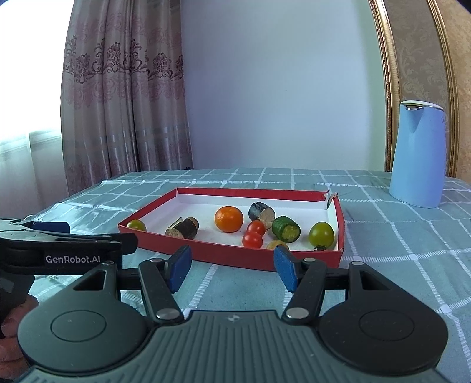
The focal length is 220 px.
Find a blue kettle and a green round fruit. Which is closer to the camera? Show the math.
Blue kettle: pixel (417, 176), depth ≈ 35.1 cm
Green round fruit: pixel (321, 237), depth ≈ 26.0 cm
Compare the depths: 26.0 < 35.1
Answer: green round fruit
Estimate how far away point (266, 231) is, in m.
0.331
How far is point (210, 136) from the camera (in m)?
1.390
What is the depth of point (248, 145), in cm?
127.8
